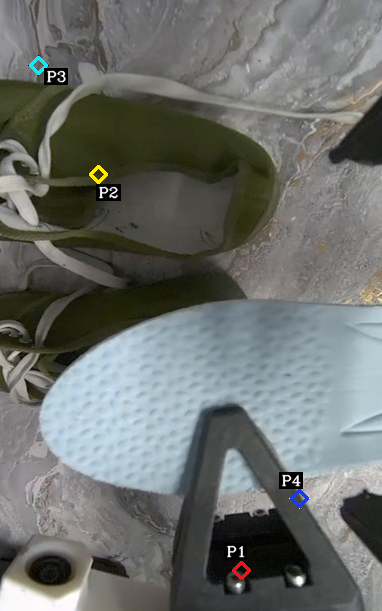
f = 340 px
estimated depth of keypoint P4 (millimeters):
133
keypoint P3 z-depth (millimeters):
243
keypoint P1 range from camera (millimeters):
134
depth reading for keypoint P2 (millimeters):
210
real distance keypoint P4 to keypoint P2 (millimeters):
199
